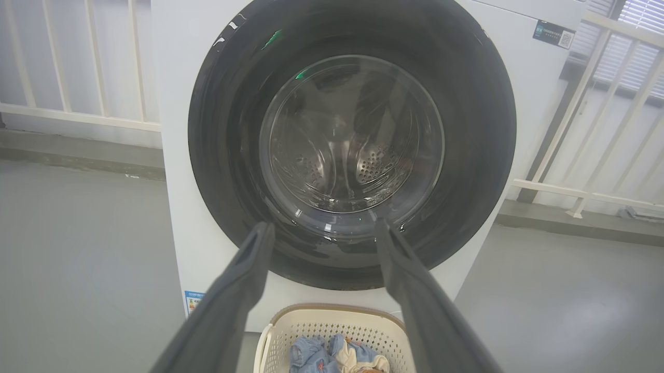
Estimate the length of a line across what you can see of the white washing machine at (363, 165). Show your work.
Actual size ~ 52.5 cm
Endpoints: (165, 165), (514, 165)
Size in the image = 514 - 165 = 349 px
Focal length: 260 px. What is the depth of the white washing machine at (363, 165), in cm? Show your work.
Distance = focal length * actual size / size in the image = 260 * 52.5 / 349 = 39.1 cm
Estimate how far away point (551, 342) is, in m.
0.673
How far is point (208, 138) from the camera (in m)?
0.358
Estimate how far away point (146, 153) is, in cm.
123.8
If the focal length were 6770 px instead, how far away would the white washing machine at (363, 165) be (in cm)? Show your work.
Distance = focal length * actual size / size in the image = 6770 * 52.5 / 349 = 1018.4 cm
